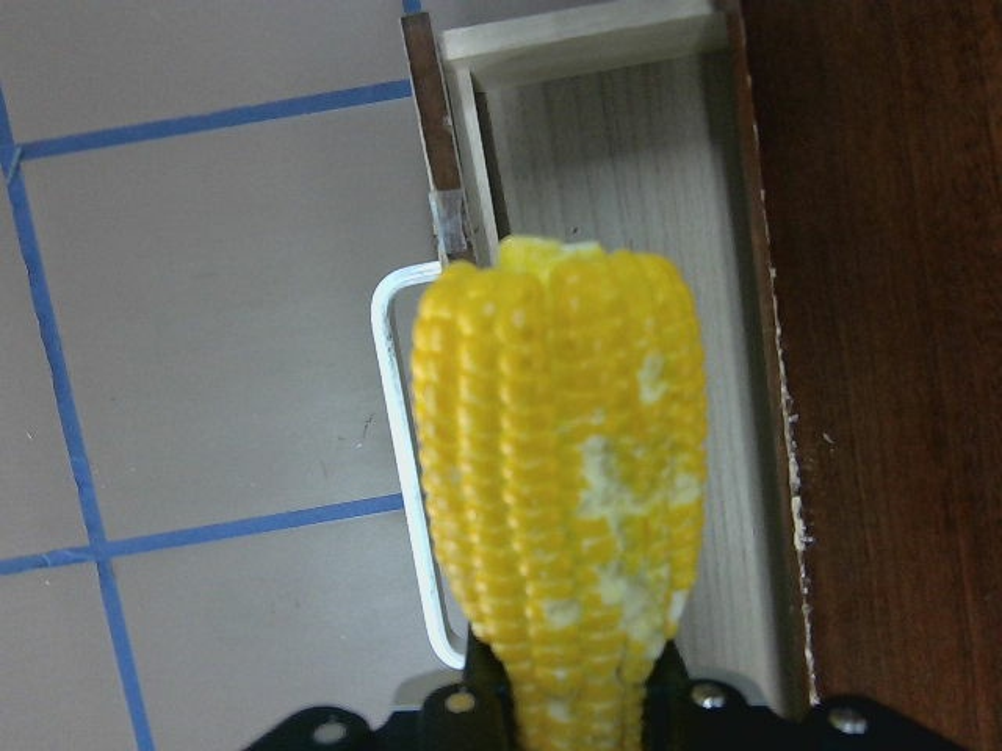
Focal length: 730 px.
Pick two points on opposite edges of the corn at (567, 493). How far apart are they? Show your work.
Physical span ≈ 4.8 cm
Opposite edges: (425, 493), (705, 493)
Span in the image = 705 - 425 = 280 px
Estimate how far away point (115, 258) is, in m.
0.420
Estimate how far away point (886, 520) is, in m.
0.238
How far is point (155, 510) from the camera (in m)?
0.438
